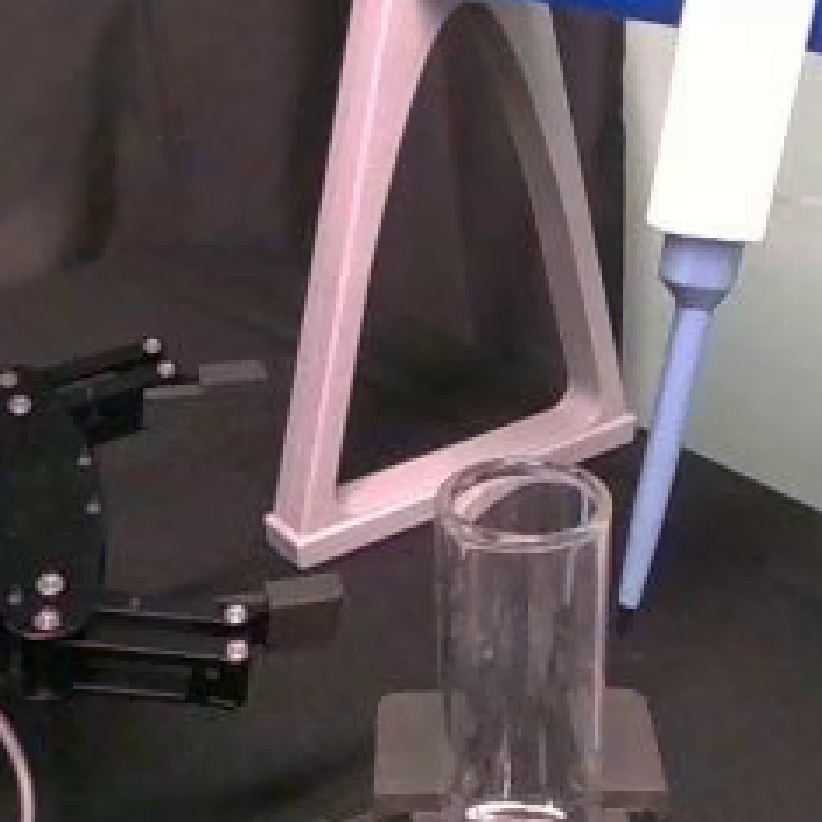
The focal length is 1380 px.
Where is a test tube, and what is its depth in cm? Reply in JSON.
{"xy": [505, 638], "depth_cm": 13.9}
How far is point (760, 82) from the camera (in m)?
0.313
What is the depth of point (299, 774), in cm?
40.8
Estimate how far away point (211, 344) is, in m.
0.687
